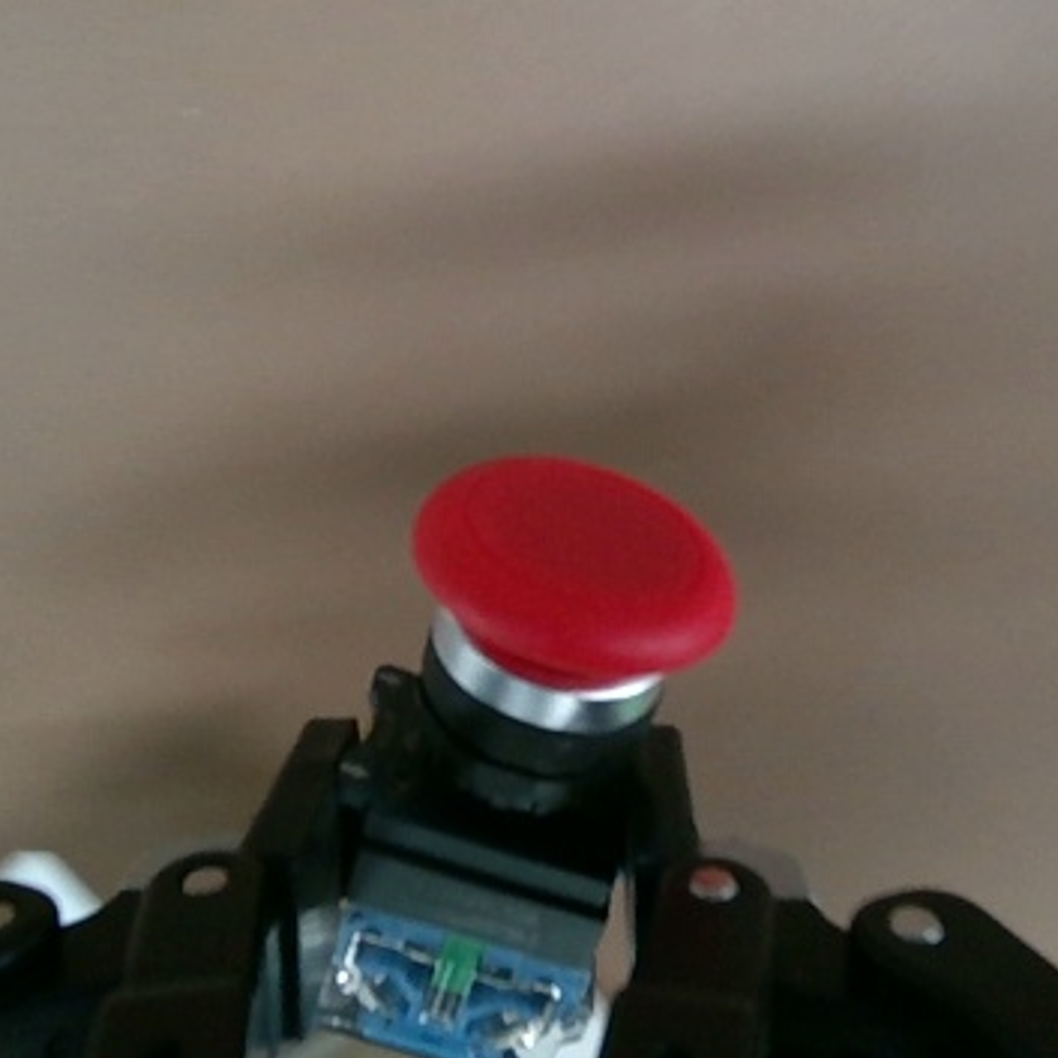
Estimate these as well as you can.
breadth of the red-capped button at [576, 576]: 3.8 cm
